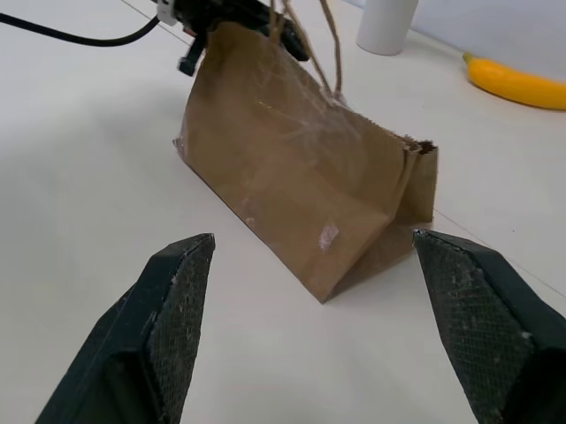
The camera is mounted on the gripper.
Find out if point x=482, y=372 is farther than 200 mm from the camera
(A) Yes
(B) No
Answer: B
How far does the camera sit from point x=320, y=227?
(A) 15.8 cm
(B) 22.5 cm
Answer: B
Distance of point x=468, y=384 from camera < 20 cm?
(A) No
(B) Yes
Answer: B
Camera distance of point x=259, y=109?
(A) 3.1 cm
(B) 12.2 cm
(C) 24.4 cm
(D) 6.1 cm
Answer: C
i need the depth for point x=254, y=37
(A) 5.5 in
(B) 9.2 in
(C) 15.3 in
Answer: B
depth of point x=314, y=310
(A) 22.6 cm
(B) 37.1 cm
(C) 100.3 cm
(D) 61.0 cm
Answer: A
